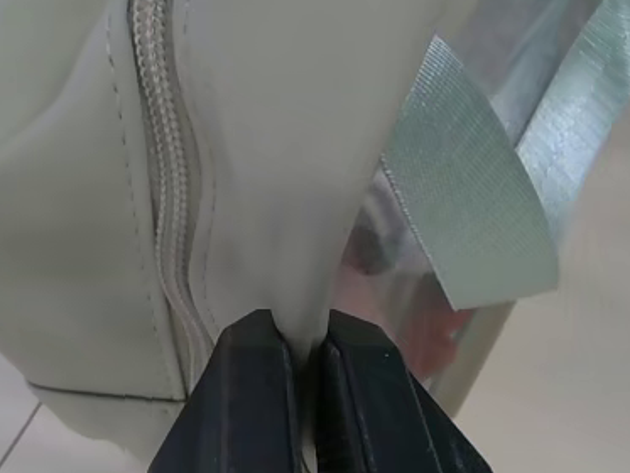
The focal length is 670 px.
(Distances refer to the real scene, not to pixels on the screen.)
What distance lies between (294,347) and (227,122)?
0.032m

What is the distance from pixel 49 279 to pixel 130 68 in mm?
46

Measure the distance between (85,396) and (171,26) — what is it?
0.271ft

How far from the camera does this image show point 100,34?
0.097m

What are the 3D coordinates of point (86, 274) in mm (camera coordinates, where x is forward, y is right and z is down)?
(115, -41, 7)

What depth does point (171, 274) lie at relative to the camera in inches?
4.28

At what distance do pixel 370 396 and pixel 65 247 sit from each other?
67 mm

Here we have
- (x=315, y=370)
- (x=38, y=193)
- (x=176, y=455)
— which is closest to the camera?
(x=176, y=455)

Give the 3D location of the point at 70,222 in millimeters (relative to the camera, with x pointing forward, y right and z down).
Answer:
(109, -41, -2)

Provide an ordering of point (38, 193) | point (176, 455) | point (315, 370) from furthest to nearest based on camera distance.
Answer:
point (38, 193)
point (315, 370)
point (176, 455)

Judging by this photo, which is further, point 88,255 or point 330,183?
point 88,255

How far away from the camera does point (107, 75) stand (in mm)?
97

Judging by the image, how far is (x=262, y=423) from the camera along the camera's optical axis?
6.5cm

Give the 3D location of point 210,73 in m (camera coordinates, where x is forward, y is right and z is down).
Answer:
(0.093, -0.015, -0.022)

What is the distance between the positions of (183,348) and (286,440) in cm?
5.8

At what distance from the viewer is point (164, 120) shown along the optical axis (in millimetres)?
97

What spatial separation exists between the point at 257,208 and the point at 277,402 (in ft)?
0.105

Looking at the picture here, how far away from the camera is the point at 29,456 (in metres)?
0.223

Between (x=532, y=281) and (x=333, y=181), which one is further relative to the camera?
(x=532, y=281)

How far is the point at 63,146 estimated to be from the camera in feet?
0.335

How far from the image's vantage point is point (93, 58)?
98 mm

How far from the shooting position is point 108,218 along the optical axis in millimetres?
107

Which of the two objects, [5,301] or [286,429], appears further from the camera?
[5,301]
